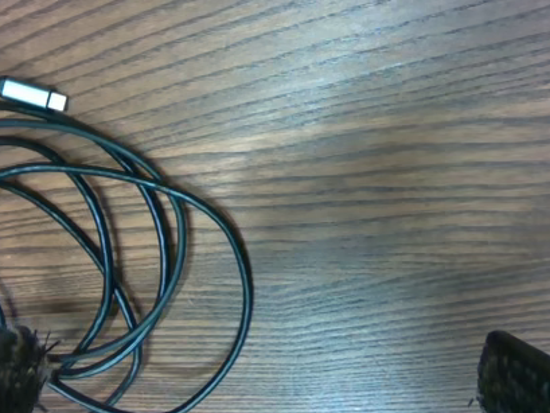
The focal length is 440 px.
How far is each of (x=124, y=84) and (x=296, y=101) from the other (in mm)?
82

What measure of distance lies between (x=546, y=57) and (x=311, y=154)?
0.10 meters

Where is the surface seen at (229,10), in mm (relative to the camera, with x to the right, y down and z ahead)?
(-20, -85, 185)

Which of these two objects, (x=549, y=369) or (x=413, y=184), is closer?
(x=549, y=369)

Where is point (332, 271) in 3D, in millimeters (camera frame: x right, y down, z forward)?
(27, 30, 205)

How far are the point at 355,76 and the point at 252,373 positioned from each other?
15.4 cm

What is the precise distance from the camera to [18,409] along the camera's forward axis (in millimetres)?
87

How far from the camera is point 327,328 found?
21.2 cm

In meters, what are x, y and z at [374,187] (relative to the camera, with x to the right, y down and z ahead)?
(0.044, -0.008, 0.191)

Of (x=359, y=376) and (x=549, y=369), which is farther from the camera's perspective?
(x=359, y=376)

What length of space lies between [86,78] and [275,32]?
9.3 cm

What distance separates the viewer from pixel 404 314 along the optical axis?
0.20 m

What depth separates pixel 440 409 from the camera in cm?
21.1

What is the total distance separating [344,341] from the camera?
212 millimetres

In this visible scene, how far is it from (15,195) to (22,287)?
53 mm

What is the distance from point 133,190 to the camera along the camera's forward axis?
0.703 feet

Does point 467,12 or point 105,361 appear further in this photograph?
point 105,361

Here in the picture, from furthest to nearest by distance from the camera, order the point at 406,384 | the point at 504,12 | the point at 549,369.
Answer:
1. the point at 406,384
2. the point at 504,12
3. the point at 549,369

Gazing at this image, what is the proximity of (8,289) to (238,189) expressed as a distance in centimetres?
15.0

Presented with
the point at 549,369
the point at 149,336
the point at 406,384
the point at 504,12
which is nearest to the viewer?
the point at 549,369

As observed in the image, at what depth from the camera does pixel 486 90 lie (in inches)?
6.83

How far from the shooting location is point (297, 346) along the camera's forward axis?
21.8 cm

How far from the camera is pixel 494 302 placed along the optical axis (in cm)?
19.4
